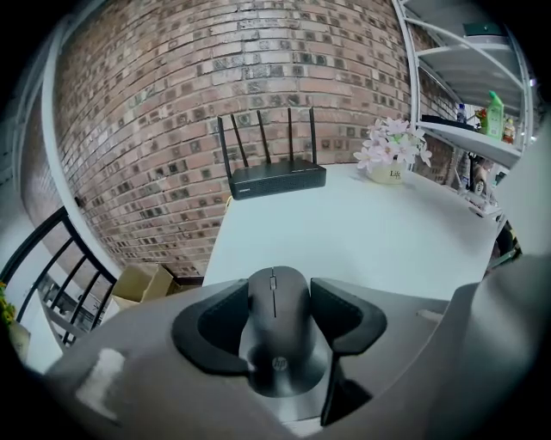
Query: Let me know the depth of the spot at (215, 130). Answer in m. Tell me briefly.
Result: The spot at (215, 130) lies at roughly 0.411 m from the camera.
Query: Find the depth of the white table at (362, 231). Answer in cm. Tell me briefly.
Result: Along the camera's viewing axis, the white table at (362, 231) is 18.0 cm out.
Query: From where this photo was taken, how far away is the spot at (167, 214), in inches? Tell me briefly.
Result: In this image, the depth of the spot at (167, 214) is roughly 21.9 in.
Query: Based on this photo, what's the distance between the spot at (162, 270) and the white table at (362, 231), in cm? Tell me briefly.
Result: The Euclidean distance from the spot at (162, 270) to the white table at (362, 231) measures 111.5 cm.
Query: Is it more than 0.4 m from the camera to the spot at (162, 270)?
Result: yes
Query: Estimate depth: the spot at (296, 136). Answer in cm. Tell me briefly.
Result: Along the camera's viewing axis, the spot at (296, 136) is 46.6 cm out.
